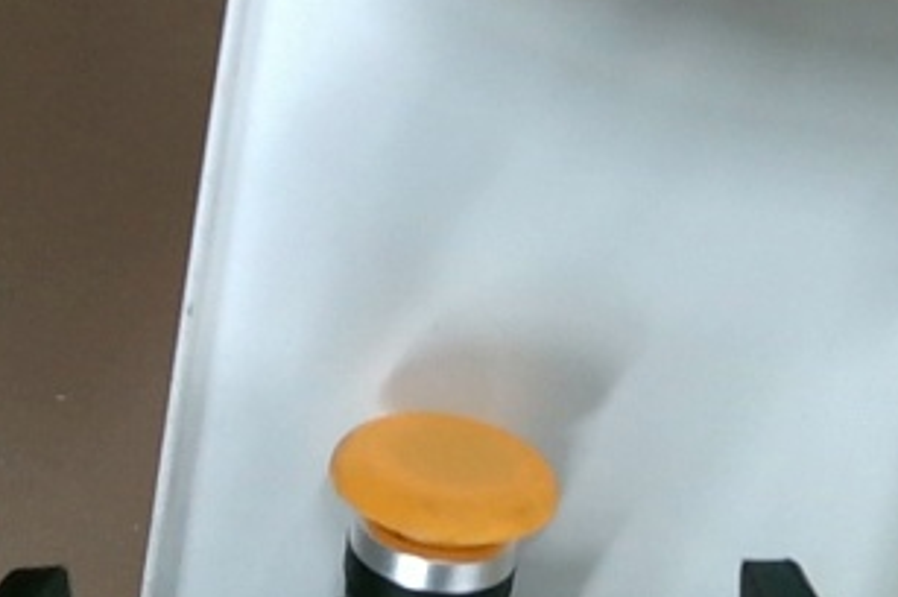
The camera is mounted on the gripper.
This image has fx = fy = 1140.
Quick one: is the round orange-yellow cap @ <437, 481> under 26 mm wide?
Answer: no
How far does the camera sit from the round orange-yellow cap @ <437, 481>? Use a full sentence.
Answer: The distance from the camera to the round orange-yellow cap @ <437, 481> is 184 mm.
